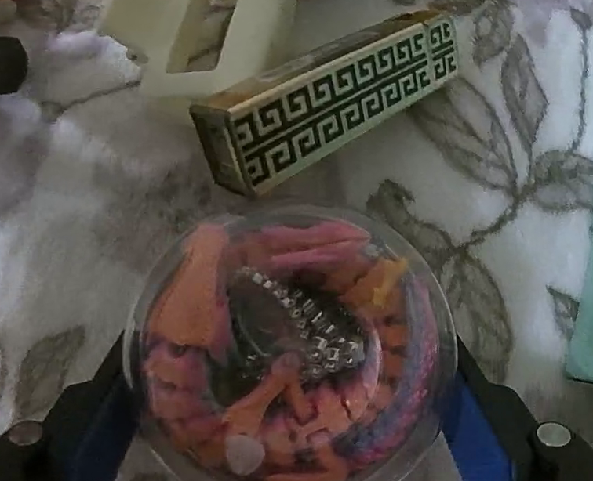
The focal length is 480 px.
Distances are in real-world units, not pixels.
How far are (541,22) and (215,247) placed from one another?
13.7 cm

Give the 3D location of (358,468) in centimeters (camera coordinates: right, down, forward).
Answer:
(1.3, 4.6, 8.9)

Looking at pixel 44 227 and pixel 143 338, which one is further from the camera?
pixel 44 227

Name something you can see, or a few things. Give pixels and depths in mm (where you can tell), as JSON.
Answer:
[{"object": "patterned box", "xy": [329, 106], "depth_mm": 102}, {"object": "clear round container", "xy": [289, 363]}]

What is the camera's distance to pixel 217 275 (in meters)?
0.094

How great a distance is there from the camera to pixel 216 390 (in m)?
0.089

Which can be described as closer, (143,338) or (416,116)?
(143,338)

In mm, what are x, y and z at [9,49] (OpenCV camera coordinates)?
(-92, -60, 127)

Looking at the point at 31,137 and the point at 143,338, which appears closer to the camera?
the point at 143,338

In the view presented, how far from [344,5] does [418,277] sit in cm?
9.5

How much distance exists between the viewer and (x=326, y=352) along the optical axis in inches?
3.65

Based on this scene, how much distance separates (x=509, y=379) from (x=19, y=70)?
0.583 feet

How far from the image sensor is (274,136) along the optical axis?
0.096m

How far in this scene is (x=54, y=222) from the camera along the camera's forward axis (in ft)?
0.428

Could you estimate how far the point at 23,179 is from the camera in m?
0.133

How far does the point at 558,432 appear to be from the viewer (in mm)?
75

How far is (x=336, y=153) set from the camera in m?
0.133

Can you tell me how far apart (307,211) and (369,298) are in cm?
2.3
